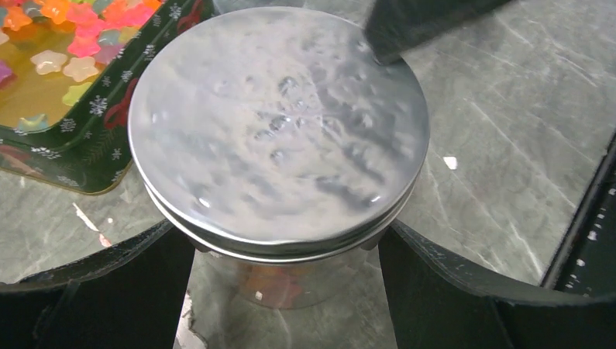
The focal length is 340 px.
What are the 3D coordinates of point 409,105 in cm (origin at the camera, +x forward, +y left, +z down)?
(9.5, -2.9, -2.0)

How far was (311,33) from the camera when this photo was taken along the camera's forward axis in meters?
0.108

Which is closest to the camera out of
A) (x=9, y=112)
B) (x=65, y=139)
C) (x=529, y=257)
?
(x=65, y=139)

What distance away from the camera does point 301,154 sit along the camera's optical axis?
86 millimetres

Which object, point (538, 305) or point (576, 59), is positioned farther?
point (576, 59)

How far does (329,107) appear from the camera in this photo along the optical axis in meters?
0.094

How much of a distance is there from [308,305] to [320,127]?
10.1cm

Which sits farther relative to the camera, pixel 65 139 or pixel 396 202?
pixel 65 139

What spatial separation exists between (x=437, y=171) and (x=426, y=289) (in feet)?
0.420

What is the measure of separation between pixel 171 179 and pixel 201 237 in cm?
1.6

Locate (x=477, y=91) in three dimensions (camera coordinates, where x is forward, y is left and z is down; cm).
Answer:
(24.6, -12.4, -6.1)

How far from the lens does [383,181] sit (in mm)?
84

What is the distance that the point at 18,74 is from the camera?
227 mm

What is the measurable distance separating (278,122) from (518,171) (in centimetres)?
18.5

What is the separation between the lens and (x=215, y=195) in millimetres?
80

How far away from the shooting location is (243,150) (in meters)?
0.086

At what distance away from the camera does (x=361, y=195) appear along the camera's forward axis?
0.269 ft

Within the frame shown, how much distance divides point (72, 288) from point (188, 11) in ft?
0.666

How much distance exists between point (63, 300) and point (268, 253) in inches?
1.67

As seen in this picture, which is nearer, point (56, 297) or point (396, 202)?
point (56, 297)

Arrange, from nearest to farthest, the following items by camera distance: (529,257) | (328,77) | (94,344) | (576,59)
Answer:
(94,344)
(328,77)
(529,257)
(576,59)

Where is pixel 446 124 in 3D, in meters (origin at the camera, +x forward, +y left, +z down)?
(0.228, -0.094, -0.034)

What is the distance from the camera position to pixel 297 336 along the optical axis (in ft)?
0.505
